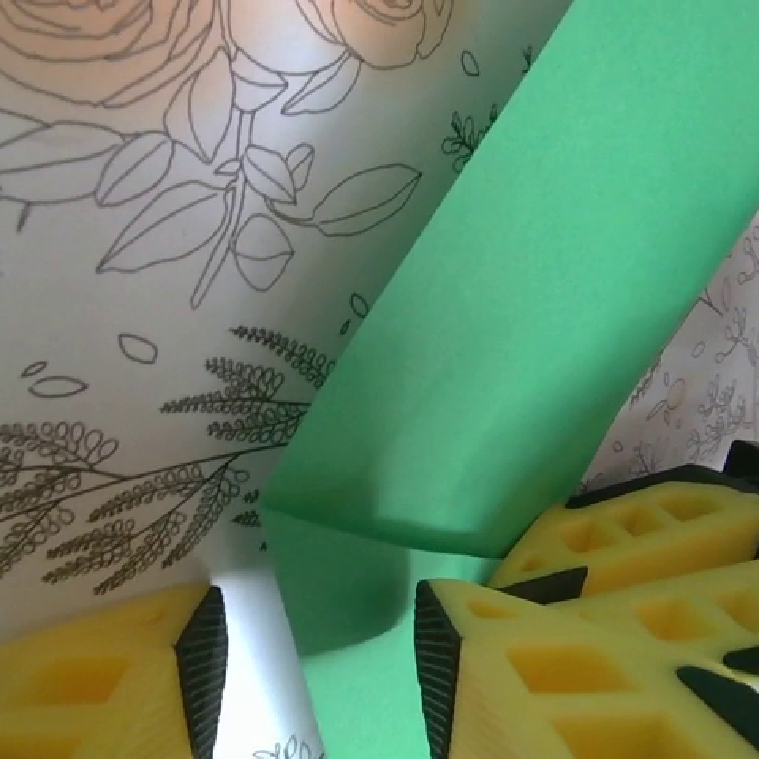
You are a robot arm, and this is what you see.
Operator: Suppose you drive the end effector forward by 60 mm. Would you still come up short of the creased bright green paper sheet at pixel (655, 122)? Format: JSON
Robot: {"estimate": false}
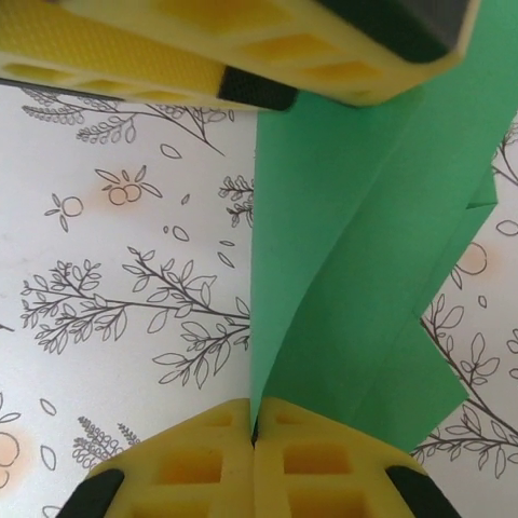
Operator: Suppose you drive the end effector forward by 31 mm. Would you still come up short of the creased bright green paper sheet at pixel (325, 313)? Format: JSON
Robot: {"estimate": false}
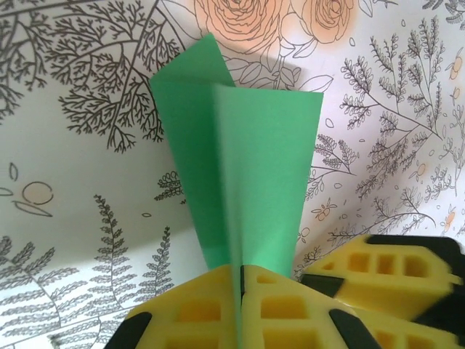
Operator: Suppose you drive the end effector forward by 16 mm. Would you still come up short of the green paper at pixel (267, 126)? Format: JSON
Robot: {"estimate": true}
